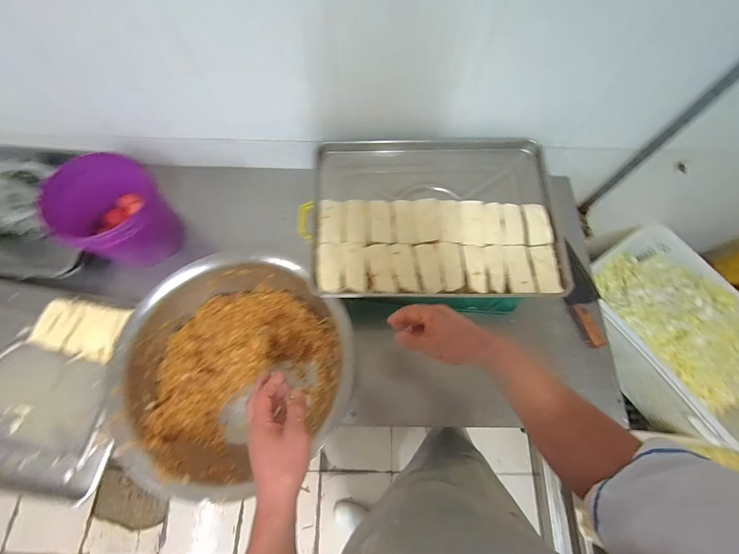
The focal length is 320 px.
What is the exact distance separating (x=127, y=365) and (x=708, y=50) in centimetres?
131.7

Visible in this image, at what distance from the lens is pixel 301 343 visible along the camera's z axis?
75.4 cm

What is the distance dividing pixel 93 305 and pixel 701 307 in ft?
5.910

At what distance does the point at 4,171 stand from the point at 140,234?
335mm

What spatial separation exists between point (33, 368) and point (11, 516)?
37.85 inches

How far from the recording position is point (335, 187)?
824 millimetres

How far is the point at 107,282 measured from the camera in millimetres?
834

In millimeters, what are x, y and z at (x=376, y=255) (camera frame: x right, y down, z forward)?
(15, -48, 710)

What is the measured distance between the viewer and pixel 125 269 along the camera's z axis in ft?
2.764

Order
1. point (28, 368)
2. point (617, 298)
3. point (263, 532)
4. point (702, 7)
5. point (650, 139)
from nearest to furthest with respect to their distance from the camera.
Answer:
point (263, 532) < point (702, 7) < point (28, 368) < point (650, 139) < point (617, 298)

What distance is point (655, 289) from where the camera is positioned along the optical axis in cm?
119.2

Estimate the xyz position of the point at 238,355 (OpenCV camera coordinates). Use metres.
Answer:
(-0.284, 0.171, 0.698)

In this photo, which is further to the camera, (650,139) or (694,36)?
(650,139)

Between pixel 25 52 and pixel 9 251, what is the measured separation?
0.490 metres

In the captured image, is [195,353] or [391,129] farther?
[391,129]

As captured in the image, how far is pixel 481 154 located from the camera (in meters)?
0.823

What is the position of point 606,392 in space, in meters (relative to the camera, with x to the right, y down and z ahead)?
(0.538, 0.263, 0.731)

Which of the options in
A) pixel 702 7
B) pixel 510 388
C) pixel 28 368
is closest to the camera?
pixel 510 388

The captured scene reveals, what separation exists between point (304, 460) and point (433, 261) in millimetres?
462

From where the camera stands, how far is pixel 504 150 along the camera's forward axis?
32.14 inches

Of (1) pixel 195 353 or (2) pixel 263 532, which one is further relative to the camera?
(1) pixel 195 353

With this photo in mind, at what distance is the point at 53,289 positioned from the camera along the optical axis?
32.72 inches

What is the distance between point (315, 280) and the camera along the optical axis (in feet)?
2.196
